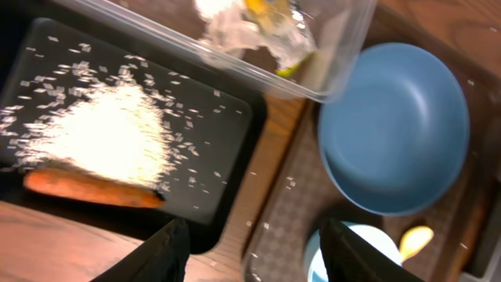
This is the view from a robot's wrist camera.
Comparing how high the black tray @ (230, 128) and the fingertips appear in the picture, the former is higher.
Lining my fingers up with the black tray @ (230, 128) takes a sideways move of 0.026 m left.
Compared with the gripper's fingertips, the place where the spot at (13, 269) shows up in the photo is lower.
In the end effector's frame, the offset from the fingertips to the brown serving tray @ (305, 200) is 0.070 m right, 0.142 m down and 0.191 m forward.
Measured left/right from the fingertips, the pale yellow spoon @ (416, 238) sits 0.231 m right.
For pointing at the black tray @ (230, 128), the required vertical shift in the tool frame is down.
